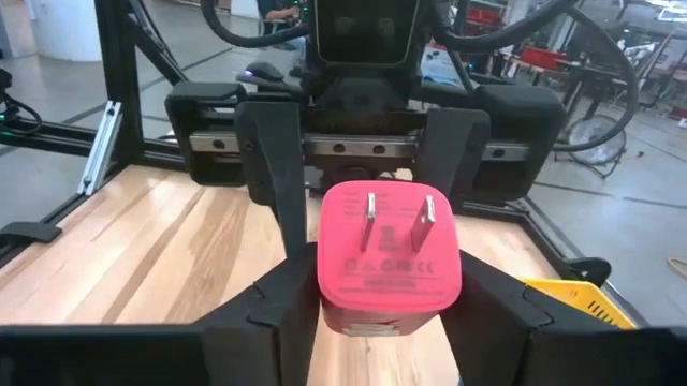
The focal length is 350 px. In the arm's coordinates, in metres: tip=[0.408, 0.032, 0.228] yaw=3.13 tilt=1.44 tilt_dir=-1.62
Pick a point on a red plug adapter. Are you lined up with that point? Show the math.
Red plug adapter: pixel (390, 277)
Going straight down, the gripper lands at: (378, 255)
Offset right in the picture ~ -0.004 m
Offset up in the picture ~ -0.026 m
Picture right, in the arm's axes = (cos(yaw), sin(yaw)) = (cos(3.13), sin(3.13)) = (-1.000, 0.012)
Picture up, in the arm's axes = (-sin(yaw), cos(yaw)) = (-0.012, -1.000)
Move = offset right * picture right + offset up * picture up = -0.004 * (-1.000, 0.012) + (-0.026) * (-0.012, -1.000) = (0.004, 0.026) m
Goal = tip + move = (0.408, 0.032) + (0.004, 0.026) = (0.412, 0.058) m
Distance to move = sqrt(0.004**2 + 0.026**2) = 0.026 m
Lined up (within 0.02 m)? 0.026 >= 0.02, so no
